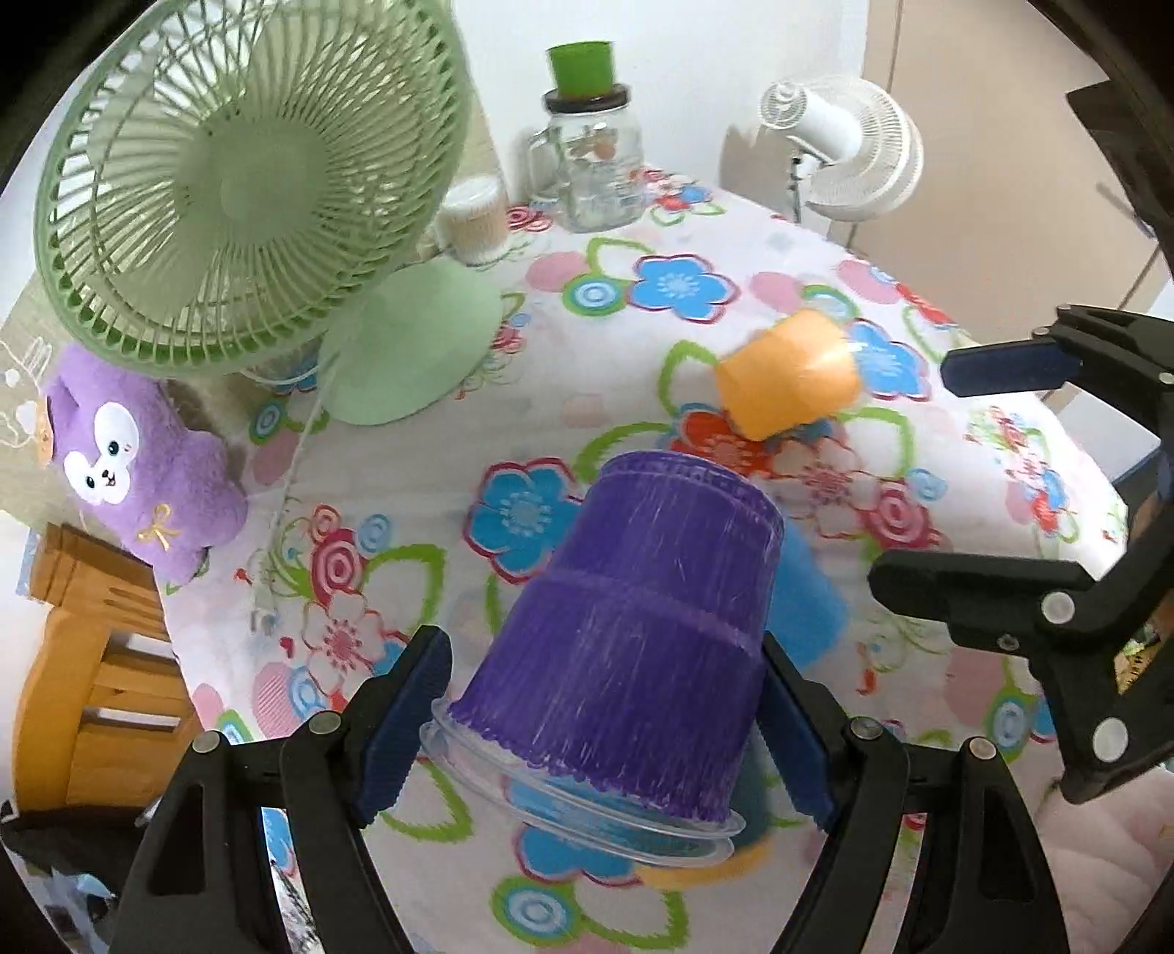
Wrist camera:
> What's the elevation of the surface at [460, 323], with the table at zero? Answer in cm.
~1.7cm
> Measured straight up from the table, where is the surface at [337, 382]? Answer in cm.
~2.1cm
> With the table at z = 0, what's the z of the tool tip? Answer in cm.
~11.0cm
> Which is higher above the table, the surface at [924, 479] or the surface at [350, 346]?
the surface at [350, 346]
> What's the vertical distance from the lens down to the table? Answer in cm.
~24.3cm
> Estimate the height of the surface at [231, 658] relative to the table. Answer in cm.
~0.0cm
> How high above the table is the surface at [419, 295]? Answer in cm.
~2.4cm
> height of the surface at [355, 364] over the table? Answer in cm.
~2.4cm
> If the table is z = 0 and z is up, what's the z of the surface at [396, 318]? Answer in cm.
~2.7cm
